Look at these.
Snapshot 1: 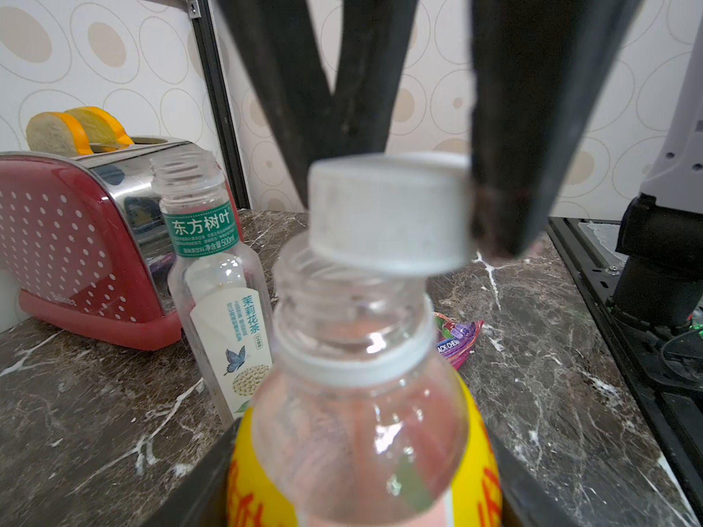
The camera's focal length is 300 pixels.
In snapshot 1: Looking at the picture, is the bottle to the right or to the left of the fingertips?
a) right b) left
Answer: b
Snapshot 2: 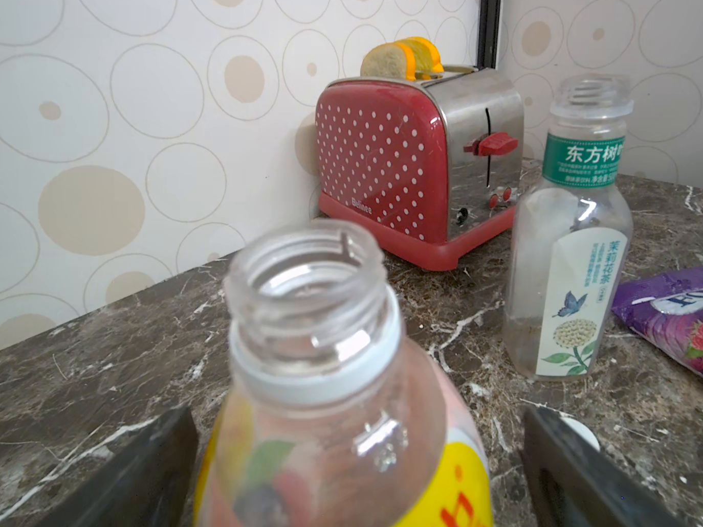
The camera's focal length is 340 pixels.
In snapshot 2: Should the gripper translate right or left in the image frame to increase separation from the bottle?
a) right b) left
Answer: b
